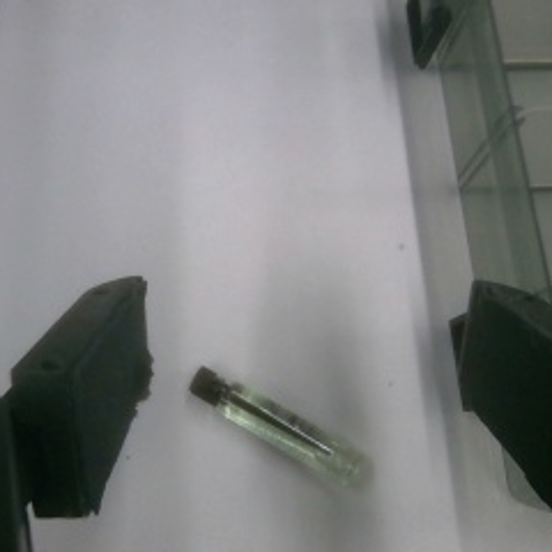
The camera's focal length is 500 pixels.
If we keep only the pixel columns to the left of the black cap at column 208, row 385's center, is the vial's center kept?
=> No.
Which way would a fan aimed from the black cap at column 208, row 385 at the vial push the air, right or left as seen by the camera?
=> Right.
